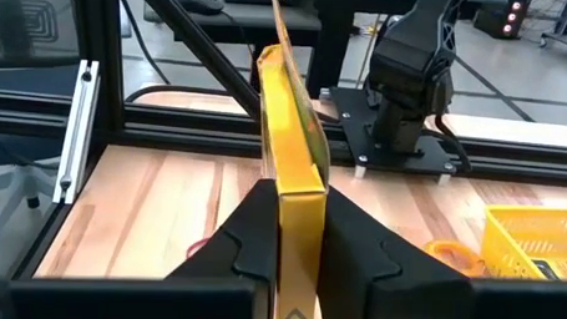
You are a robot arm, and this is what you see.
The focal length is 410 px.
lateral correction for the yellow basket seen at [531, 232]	right
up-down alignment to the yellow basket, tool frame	down: 18 cm
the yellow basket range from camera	39 cm
